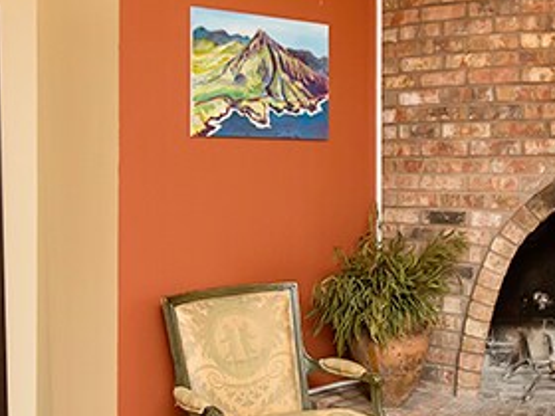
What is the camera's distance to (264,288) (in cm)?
346

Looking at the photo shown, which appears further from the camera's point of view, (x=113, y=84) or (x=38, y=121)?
(x=38, y=121)

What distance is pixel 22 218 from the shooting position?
3.83 meters

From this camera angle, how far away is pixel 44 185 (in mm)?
3810

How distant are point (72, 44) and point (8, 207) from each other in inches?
29.8

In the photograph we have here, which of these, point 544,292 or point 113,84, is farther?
point 544,292

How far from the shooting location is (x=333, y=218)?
3.86 metres

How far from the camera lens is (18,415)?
3.84 m

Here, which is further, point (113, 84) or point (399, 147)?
point (399, 147)

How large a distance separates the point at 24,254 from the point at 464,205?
1.90 m

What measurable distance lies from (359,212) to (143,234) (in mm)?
1099

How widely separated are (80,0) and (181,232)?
1.00 meters

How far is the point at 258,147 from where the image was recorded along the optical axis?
3603 mm

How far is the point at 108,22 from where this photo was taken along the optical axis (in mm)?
3299

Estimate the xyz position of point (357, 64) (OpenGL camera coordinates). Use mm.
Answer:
(369, 656, -3940)

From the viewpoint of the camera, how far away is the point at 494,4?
3628 mm

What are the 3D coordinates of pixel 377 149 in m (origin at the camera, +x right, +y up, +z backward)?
(0.47, 0.27, -4.02)

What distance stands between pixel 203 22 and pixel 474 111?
1.21 m

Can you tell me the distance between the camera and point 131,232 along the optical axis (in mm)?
3263

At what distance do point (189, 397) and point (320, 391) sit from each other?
3.13 feet

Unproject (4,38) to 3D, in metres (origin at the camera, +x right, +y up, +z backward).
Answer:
(-1.14, 0.71, -3.78)
